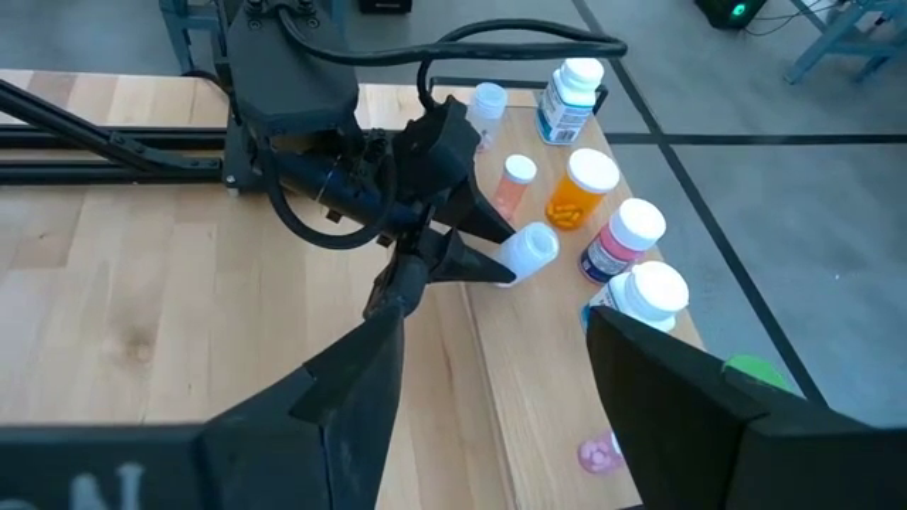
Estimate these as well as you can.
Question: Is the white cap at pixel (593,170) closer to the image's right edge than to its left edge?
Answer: yes

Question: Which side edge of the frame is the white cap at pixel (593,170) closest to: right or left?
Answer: right

